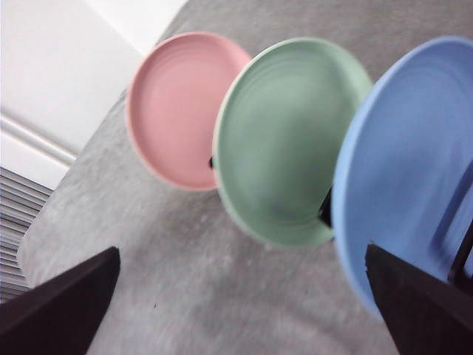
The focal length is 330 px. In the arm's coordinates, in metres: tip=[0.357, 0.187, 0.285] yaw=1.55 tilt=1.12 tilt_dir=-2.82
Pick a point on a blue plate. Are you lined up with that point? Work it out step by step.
Blue plate: pixel (414, 170)
Where the gripper would land if lowered vertically: (405, 354)
Gap right in the image ≈ 0.060 m
Gap up in the image ≈ 0.110 m
Image right, in the arm's axes = (cos(yaw), sin(yaw)) = (cos(1.55), sin(1.55)) = (0.021, 1.000)
Image up, in the arm's axes = (-sin(yaw), cos(yaw)) = (-1.000, 0.021)
Move = gap right · image right + gap up · image up = 0.060 · (0.021, 1.000) + 0.110 · (-1.000, 0.021) = (-0.109, 0.062) m
Target = tip + move = (0.357, 0.187) + (-0.109, 0.062) = (0.248, 0.249) m
Distance to move = √((-0.109)² + 0.062²) = 0.125 m
Lined up (within 0.02 m)? 0.125 ≥ 0.02, so no
